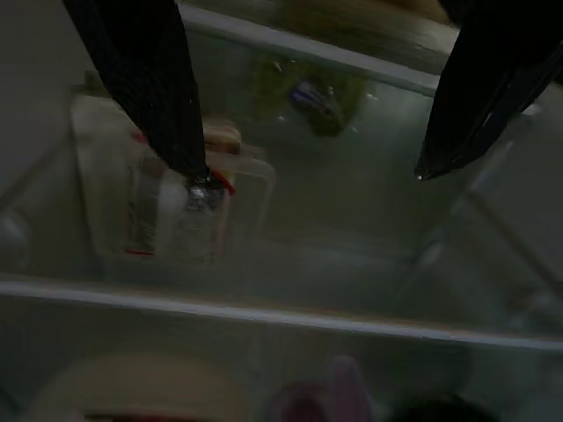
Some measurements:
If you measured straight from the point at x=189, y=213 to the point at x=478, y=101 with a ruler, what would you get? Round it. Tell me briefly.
approx 0.22 metres
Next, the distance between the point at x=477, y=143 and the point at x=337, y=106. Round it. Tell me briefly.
Around 0.36 metres.
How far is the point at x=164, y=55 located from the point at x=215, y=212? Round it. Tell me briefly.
Somewhere around 0.20 metres.
